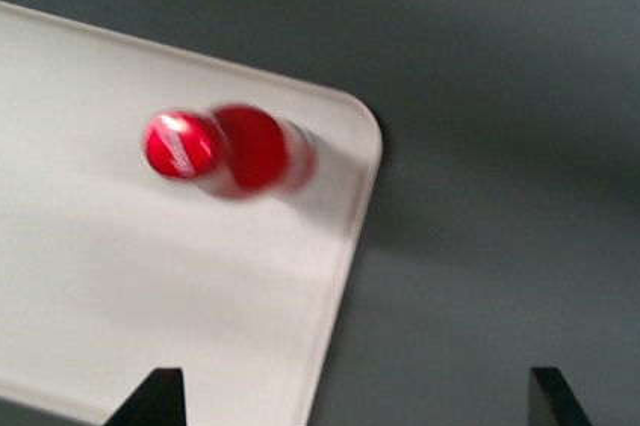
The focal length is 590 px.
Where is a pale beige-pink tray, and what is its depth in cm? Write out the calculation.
Position in the image: (34, 271)
Opposite edges: (47, 410), (146, 41)
Span in pixels = sqrt((146 - 47)^2 + (410 - 41)^2) = 382 px
Real span: about 27.3 cm
Distance from the camera = focal length * real span / span in pixels = 590 * 27.3 / 382 = 42.2 cm
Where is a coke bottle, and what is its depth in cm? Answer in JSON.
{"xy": [221, 150], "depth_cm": 25.3}
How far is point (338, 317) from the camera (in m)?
0.409
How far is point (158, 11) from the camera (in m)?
0.412
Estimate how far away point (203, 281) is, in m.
0.410
